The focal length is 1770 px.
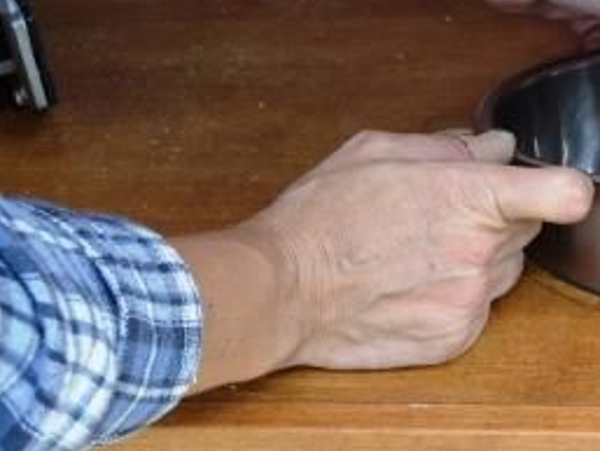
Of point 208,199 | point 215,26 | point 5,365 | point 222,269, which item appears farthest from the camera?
point 215,26

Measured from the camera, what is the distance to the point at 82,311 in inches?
26.0

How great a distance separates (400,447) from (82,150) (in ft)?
1.15

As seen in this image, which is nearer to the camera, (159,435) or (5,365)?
(5,365)

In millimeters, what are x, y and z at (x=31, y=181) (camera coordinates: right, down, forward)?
(-148, -24, 999)

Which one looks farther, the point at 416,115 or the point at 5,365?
the point at 416,115

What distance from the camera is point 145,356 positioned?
0.69m

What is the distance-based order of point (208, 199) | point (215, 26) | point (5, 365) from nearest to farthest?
point (5, 365) → point (208, 199) → point (215, 26)

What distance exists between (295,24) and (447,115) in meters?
0.21

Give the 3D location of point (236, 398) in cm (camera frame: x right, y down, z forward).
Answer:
(-3, 8, 79)

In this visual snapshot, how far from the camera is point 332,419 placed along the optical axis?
2.52 feet

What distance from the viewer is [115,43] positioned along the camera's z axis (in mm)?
1198

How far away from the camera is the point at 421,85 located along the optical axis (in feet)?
3.53

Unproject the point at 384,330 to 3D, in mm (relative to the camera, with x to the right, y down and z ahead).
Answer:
(38, 47, 795)

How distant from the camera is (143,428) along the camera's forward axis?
2.51 feet

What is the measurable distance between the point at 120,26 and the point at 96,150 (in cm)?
22

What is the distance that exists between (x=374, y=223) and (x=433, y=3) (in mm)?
446

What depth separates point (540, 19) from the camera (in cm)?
116

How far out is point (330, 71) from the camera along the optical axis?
1.11m

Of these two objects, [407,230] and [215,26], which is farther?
[215,26]

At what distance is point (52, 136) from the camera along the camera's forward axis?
106 cm

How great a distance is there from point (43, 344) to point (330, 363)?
192 mm
